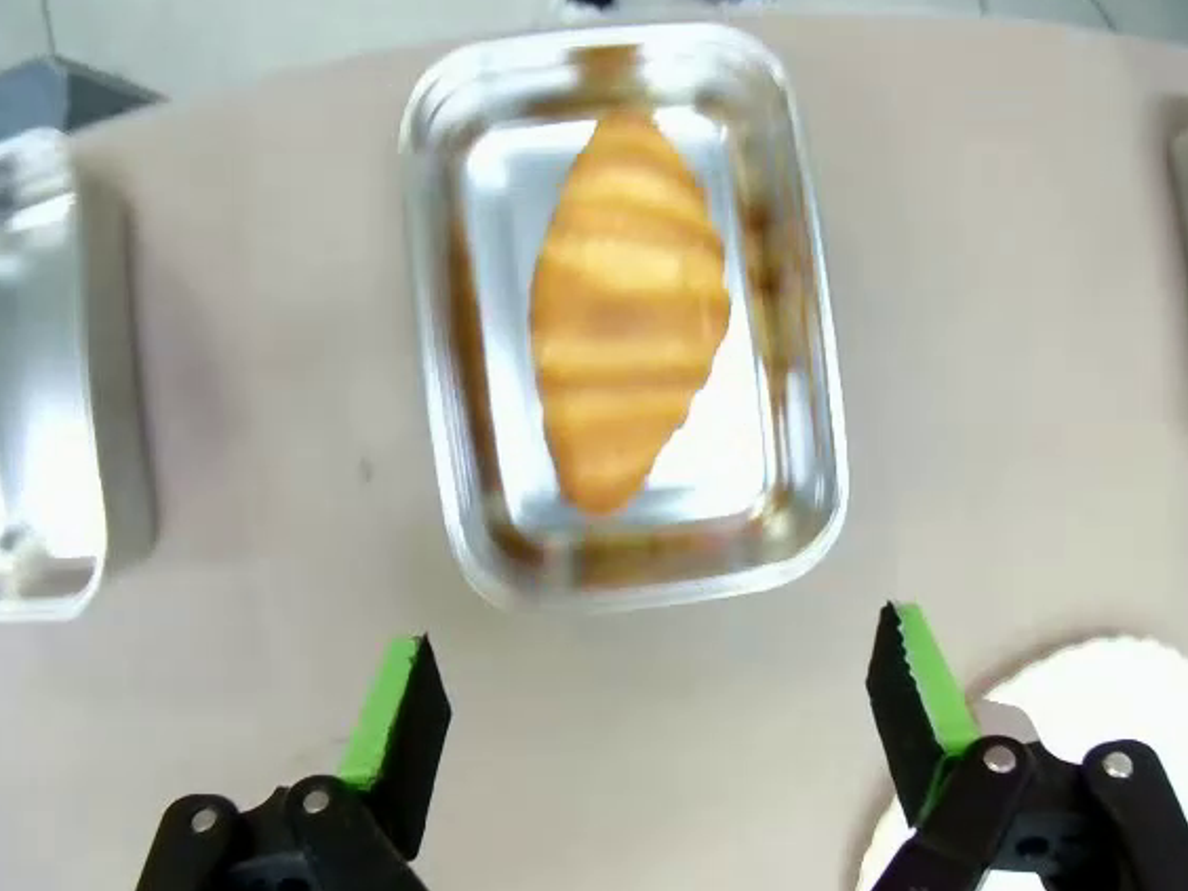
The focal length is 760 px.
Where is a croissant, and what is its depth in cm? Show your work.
Location: (630, 335)
Edges: (531, 305), (729, 305)
Size in pixels = 729 - 531 = 198 px
Real size ≈ 6.5 cm
Depth = focal length * real size / size in pixels = 760 * 6.5 / 198 = 24.9 cm
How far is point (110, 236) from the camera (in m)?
0.257
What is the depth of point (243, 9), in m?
1.149
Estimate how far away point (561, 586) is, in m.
0.245
